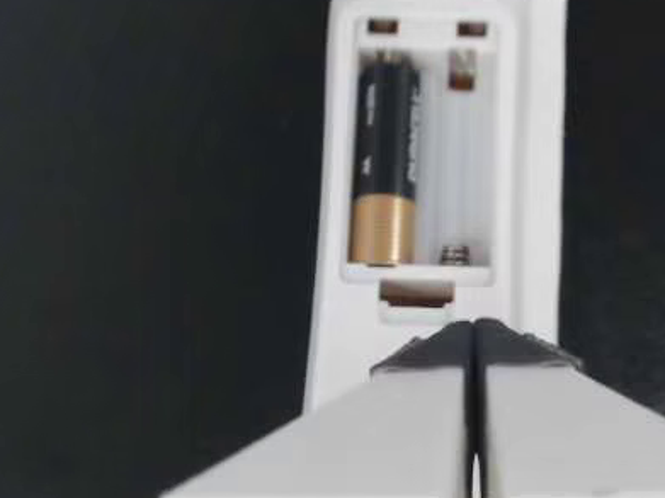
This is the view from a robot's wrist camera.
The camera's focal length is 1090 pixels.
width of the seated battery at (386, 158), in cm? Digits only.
1.4

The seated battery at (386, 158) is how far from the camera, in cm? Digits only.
23.2

